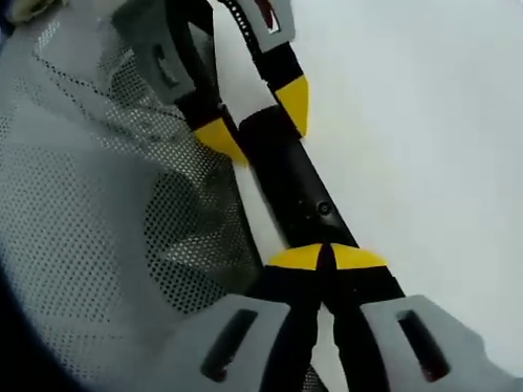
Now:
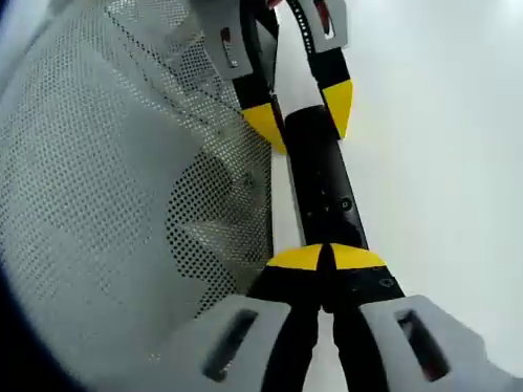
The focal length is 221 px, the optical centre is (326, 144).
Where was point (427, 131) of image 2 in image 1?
[387, 110]
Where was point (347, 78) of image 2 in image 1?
[300, 73]
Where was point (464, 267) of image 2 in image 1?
[450, 237]
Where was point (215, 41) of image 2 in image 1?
[148, 61]
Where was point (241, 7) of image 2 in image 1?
[168, 16]
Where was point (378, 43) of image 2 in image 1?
[321, 23]
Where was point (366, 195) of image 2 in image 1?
[339, 188]
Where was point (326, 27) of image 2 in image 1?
[269, 22]
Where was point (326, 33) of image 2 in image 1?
[270, 27]
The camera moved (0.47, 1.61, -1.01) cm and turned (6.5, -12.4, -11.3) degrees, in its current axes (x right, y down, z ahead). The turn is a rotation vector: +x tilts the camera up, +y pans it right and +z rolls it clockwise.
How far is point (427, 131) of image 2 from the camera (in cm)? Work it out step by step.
In image 1: (387, 110)
Lens distortion: too large to triangulate
Depth by eye ≈ 17.0 cm
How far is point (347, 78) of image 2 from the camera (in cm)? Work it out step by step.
In image 1: (300, 73)
Lens distortion: small
Without the rotation = (300, 73) rotated by (-6.5, 12.4, 11.3) degrees = (359, 101)
Disparity in y = 101 − 78 = 23 px
Pixels from centre = 101 − 144 = -43 px
Depth = (focal length × move down − pixels from centre × move ahead) ÷ disparity = (221 × 1.61 − (-43) × (-1.01)) ÷ 23 = (355.81 − 43.43) ÷ 23 = 312.38 ÷ 23 = 13.6 cm
